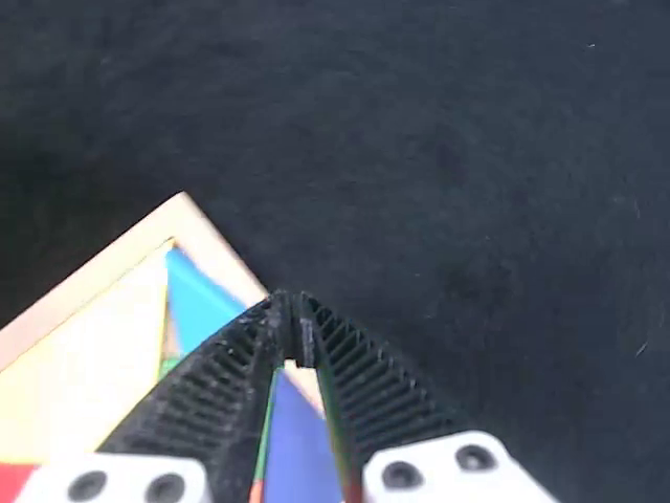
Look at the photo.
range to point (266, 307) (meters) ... 0.122
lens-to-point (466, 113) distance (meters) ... 0.174
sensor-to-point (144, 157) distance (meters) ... 0.156
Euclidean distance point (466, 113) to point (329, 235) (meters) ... 0.067
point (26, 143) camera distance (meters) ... 0.149
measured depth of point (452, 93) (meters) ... 0.173
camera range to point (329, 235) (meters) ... 0.167
